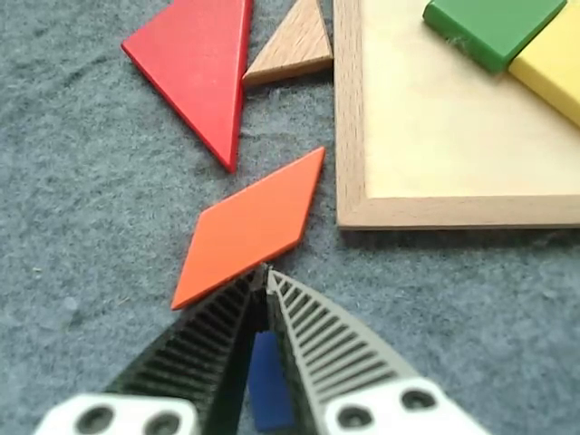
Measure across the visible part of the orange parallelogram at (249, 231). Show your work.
Actual span: about 2.6 cm
Edges: (230, 196), (265, 261)
Span in pixels = sqrt((265 - 230)^2 + (261 - 196)^2) = 74 px
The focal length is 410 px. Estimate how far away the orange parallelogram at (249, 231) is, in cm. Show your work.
Distance from the camera = focal length * actual span / span in pixels = 410 * 2.6 / 74 = 14.4 cm
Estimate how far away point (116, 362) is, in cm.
14.1
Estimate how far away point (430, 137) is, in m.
0.145
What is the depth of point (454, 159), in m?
0.142
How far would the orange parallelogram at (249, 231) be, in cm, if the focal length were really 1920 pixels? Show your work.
Distance from the camera = focal length * actual span / span in pixels = 1920 * 2.6 / 74 = 67.5 cm
